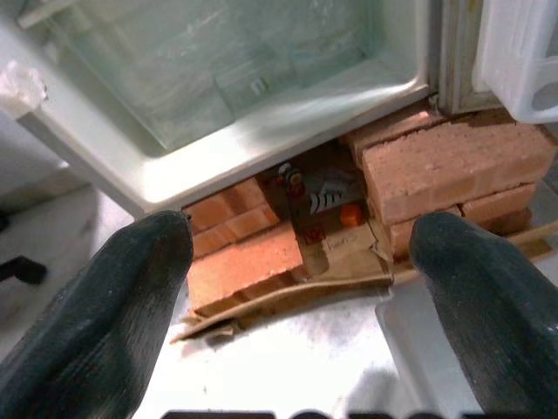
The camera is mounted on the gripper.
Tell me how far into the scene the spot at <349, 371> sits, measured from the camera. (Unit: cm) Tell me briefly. From the lens, the spot at <349, 371> is about 53.7cm away.
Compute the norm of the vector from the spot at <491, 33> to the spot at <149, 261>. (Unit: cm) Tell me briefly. The distance separating the spot at <491, 33> and the spot at <149, 261> is roughly 36.7cm.
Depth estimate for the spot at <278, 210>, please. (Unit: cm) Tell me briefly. The estimated depth of the spot at <278, 210> from the camera is 63.4cm.
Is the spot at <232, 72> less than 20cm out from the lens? no
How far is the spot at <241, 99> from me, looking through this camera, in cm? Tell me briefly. From the lens, the spot at <241, 99> is about 51.4cm away.
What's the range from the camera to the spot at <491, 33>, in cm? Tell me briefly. From the lens, the spot at <491, 33> is about 31.7cm away.
